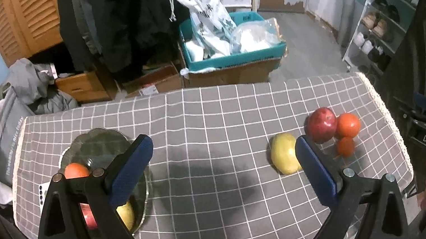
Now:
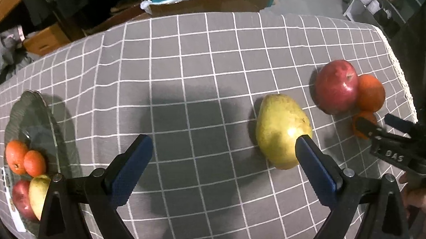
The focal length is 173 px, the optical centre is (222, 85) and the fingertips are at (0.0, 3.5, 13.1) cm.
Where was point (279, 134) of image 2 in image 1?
[285, 154]
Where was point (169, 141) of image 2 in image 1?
[220, 163]
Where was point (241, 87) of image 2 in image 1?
[261, 131]
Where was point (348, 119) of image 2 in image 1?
[333, 145]
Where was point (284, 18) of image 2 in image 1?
[285, 83]
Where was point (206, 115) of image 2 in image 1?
[241, 148]
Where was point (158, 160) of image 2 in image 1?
[213, 174]
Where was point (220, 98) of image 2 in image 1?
[248, 138]
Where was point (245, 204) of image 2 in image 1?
[267, 199]
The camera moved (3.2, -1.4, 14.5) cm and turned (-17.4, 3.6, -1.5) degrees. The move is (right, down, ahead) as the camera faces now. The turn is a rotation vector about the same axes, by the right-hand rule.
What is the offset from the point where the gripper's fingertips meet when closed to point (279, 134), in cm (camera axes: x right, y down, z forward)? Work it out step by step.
Same point in image 1: (285, 154)
Lens distortion: too large to triangulate
Estimated depth ≈ 14.8 cm
Right of the camera ≈ 5.2 cm
Down from the camera ≈ 4.5 cm
From the fingertips = (right, down, depth) − fingertips = (5.2, 4.5, 14.8) − (0.0, 3.5, 13.1) = (5.2, 1.0, 1.7) cm
Would the fingertips close on that exact spot? no
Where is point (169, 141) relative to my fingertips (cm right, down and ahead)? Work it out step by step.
Same point in image 1: (220, 163)
Lens distortion: too large to triangulate
Estimated depth ≈ 17.7 cm
Right of the camera ≈ -6.0 cm
Down from the camera ≈ 6.1 cm
From the fingertips = (right, down, depth) − fingertips = (-6.0, 6.1, 17.7) − (0.0, 3.5, 13.1) = (-6.0, 2.6, 4.6) cm
Would the fingertips close on that exact spot? no
